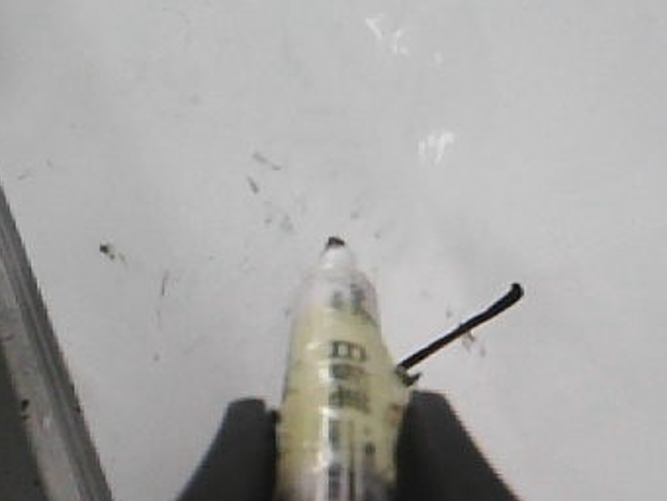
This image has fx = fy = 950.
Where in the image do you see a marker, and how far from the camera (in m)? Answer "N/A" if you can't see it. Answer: 335,353, 0.113m
